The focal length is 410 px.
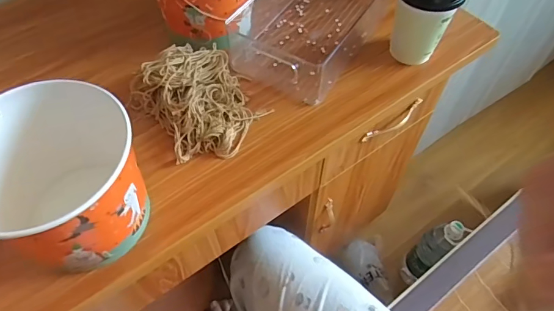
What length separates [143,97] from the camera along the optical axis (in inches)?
20.78

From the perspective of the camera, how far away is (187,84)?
0.523m

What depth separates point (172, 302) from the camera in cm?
74.3

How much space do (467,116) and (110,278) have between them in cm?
133.8

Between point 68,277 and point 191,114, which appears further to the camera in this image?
point 191,114

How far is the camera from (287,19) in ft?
2.146

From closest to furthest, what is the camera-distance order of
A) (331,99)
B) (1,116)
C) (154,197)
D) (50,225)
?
(50,225) < (1,116) < (154,197) < (331,99)

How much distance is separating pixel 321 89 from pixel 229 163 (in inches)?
6.70

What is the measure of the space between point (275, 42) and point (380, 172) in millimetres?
366

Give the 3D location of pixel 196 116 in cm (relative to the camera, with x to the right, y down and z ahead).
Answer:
(-10.1, -5.0, 51.4)

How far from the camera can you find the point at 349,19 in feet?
2.109

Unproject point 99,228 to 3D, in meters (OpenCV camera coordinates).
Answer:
(-0.160, 0.066, 0.367)

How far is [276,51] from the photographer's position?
606mm

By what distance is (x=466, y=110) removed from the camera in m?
1.395

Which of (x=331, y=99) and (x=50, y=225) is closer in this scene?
(x=50, y=225)

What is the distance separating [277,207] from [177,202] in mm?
205

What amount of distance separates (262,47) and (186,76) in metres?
0.151

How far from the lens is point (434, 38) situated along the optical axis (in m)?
0.566

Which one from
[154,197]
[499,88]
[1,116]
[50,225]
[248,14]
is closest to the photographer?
[50,225]

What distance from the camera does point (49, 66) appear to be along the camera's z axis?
0.609 meters

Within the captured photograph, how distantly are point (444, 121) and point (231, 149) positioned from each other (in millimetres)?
1147

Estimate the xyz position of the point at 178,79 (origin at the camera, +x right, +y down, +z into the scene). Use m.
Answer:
(-0.126, -0.097, 0.517)
